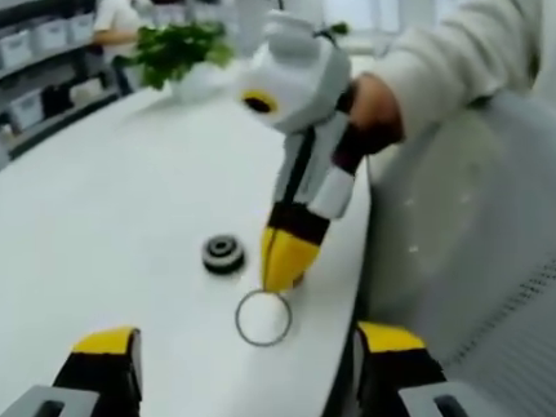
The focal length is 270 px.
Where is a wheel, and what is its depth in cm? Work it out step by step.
Position in the image: (225, 254)
Edge pixels: (201, 254), (244, 254)
Apparent span = 244 - 201 = 43 px
Physical span ≈ 4.1 cm
Depth = focal length × physical span / apparent span = 270 × 4.1 / 43 = 25.7 cm
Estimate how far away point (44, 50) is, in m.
1.481
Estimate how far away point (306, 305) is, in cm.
21.9
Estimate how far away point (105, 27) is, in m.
1.403
